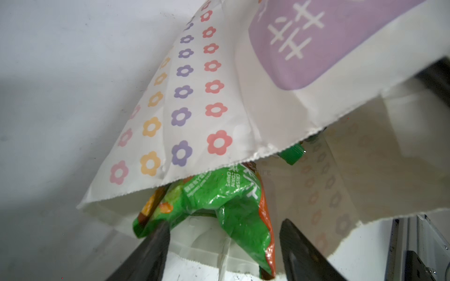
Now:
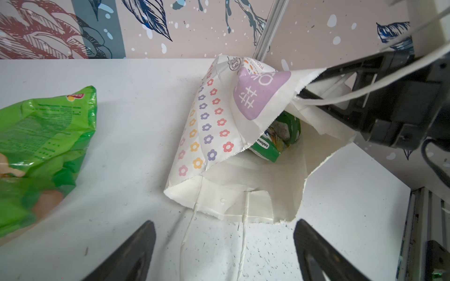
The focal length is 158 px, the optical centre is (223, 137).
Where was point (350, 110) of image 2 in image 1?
moved
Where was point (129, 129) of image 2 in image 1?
[66, 75]
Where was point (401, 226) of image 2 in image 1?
[388, 234]
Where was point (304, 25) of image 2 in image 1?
out of view
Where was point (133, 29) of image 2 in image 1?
out of view
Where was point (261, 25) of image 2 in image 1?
out of view
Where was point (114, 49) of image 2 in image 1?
out of view
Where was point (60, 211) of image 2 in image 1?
out of view
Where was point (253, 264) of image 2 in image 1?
out of view
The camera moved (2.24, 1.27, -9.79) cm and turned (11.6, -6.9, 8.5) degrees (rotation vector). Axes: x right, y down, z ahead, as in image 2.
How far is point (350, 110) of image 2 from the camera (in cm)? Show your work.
Match in image 1: it moved, so can't triangulate
Depth ≈ 15.4 cm
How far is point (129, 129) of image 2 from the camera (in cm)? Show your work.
Match in image 1: (66, 75)
Lens distortion: small
With the camera's turn undone = (66, 75) rotated by (-11.6, 6.9, -8.5) degrees = (101, 133)
Parallax in x = 101 - 129 = -28 px
Pixels from centre = 101 - 223 = -122 px
Depth = (focal length × move right - pixels from centre × move ahead) / parallax = (158 × 2.24 - (-122) × (-9.79)) / (-28) = (353.92 - 1194.38) / (-28) = -840.46 / (-28) = 30.0 cm
